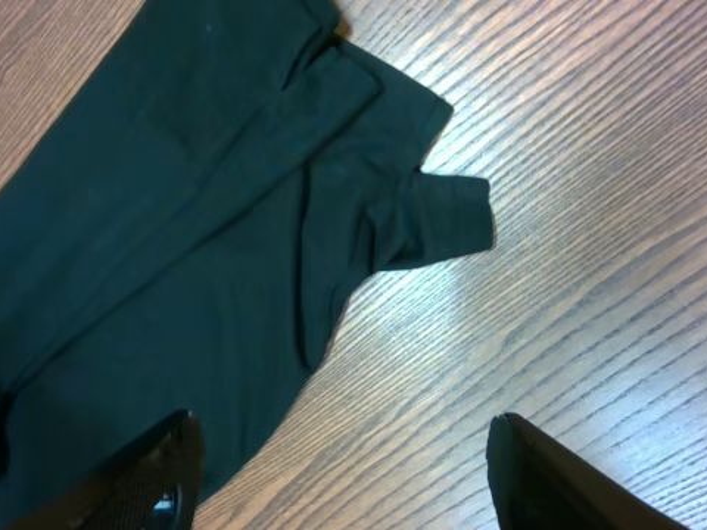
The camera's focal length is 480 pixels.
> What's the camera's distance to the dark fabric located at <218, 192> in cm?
31.6 cm.
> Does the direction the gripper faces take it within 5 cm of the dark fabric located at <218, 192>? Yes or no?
No.
